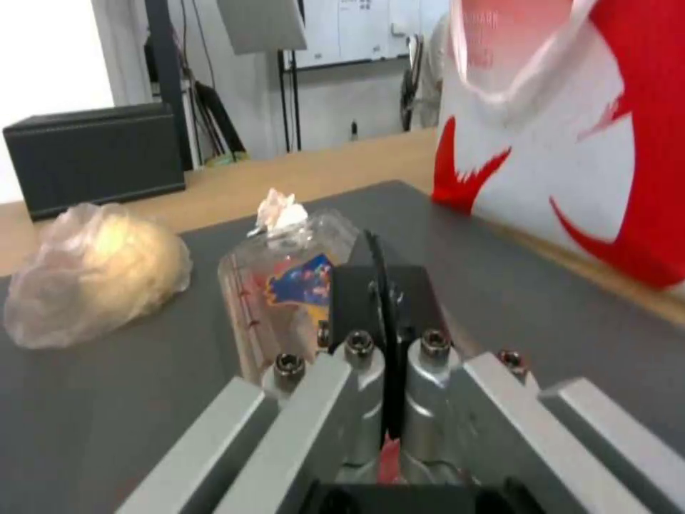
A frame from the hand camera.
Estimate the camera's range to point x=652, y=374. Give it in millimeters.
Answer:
201 mm
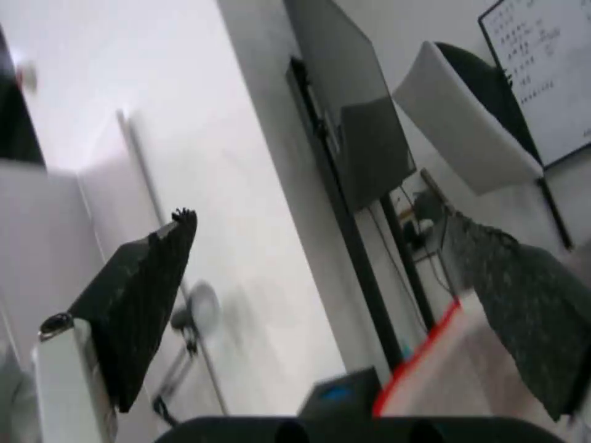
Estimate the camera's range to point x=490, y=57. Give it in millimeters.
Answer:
2440 mm
